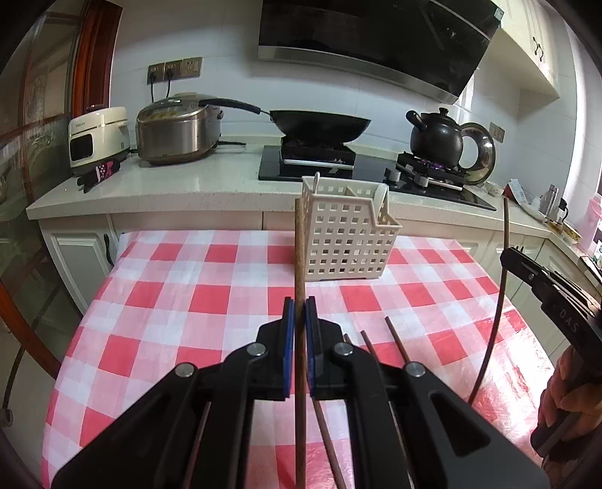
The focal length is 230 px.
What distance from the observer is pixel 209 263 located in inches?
14.82

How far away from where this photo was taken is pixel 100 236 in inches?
17.04

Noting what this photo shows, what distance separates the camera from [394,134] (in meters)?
0.934

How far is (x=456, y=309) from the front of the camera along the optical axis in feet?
1.082

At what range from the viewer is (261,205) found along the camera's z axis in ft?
1.409

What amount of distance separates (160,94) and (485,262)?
1466 millimetres

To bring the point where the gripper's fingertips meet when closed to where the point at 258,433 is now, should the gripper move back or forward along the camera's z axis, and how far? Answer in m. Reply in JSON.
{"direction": "forward", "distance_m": 0.037}

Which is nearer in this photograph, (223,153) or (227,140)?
(223,153)

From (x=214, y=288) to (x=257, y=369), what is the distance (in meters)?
0.283

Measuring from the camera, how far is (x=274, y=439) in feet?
0.539

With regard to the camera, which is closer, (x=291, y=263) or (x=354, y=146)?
(x=291, y=263)

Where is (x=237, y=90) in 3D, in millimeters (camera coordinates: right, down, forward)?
(-255, -637, 761)

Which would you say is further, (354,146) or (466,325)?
(354,146)

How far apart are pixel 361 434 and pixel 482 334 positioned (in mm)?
390

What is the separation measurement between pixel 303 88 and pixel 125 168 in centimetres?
73.5

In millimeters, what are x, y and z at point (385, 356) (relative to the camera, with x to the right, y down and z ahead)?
(107, 137, 255)

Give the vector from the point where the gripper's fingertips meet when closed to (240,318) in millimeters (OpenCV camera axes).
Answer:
(-78, 59, 159)

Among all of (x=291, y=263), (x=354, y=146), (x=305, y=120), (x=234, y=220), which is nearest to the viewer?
(x=291, y=263)

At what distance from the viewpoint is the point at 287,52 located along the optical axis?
2.056 ft

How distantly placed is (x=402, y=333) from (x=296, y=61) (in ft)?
3.072

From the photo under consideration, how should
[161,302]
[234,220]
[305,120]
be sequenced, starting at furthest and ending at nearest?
1. [305,120]
2. [234,220]
3. [161,302]

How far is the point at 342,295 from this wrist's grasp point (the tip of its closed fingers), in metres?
0.229

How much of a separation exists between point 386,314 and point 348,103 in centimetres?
88.9

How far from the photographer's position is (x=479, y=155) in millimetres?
738

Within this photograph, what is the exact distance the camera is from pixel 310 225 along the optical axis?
1.009 feet

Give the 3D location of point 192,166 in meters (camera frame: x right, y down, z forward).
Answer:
(-0.293, -0.222, 0.560)

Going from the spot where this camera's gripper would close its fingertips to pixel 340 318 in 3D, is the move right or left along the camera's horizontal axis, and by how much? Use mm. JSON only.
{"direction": "right", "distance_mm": 56}
